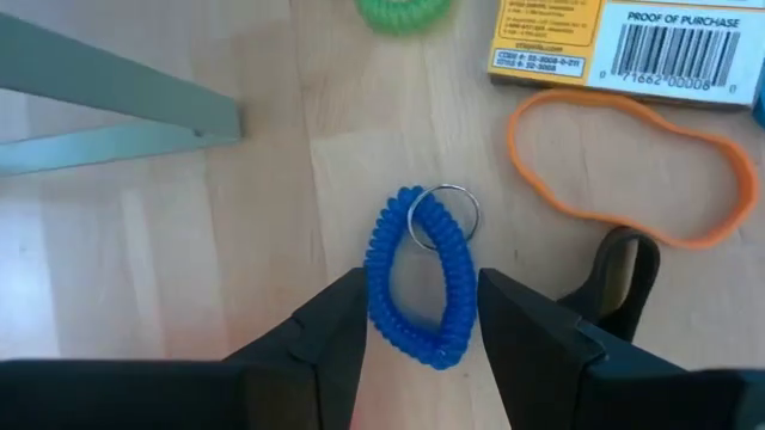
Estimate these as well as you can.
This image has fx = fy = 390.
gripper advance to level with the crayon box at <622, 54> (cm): 2.3
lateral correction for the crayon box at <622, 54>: right
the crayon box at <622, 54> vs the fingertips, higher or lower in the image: higher
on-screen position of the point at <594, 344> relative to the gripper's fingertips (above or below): below
